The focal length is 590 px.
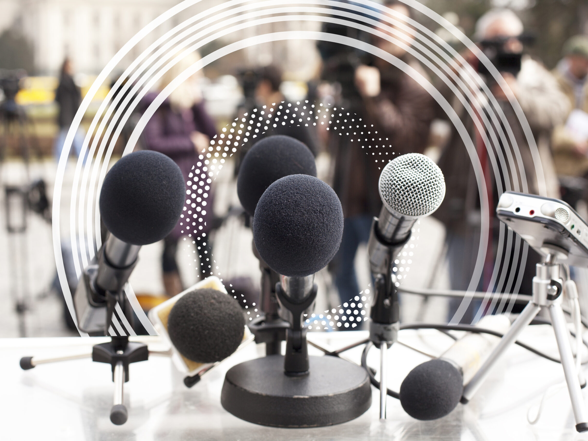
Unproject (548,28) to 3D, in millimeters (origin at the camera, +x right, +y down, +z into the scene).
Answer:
(3770, -2857, 8816)

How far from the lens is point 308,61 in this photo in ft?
5.83

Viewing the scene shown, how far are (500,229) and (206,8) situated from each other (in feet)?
2.14

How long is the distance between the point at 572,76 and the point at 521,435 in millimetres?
3031

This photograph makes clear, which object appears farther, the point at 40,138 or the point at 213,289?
the point at 40,138

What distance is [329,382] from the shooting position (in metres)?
0.75

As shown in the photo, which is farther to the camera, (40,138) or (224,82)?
(40,138)

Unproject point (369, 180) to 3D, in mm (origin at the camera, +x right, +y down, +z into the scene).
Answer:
(118, -63, 929)

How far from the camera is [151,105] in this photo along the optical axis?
84cm

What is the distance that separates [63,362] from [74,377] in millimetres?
64

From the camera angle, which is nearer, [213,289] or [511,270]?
[213,289]

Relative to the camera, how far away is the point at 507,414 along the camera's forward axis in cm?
79

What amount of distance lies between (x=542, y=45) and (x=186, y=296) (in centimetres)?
936

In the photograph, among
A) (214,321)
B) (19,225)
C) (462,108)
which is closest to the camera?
(214,321)

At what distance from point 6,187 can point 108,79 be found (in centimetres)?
153

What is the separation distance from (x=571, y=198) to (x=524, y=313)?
1.06m

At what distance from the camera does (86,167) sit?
838mm

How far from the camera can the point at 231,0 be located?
87 cm

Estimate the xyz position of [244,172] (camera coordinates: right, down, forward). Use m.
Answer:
(-0.06, -0.06, 0.78)

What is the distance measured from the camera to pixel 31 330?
2.57 metres

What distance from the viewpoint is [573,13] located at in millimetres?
8718

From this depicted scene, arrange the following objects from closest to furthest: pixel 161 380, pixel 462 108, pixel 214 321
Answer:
pixel 214 321 < pixel 161 380 < pixel 462 108

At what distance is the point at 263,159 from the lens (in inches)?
30.0
